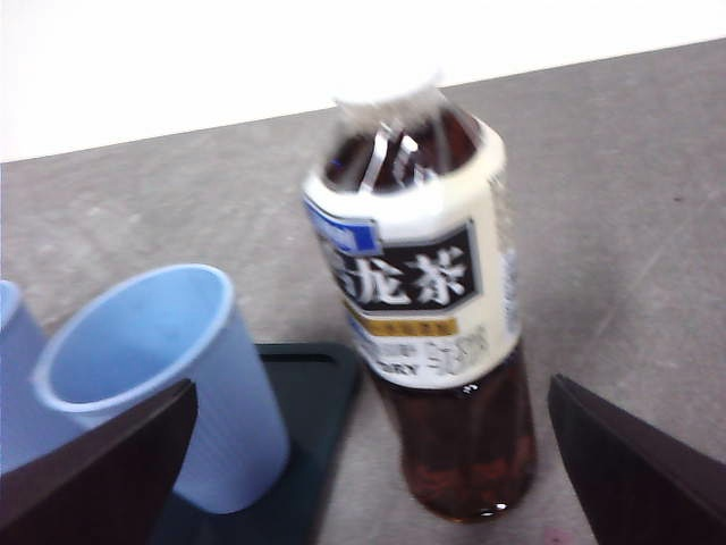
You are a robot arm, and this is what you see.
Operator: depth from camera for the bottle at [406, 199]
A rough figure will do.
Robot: 12 cm
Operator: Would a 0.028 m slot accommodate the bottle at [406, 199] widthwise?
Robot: No
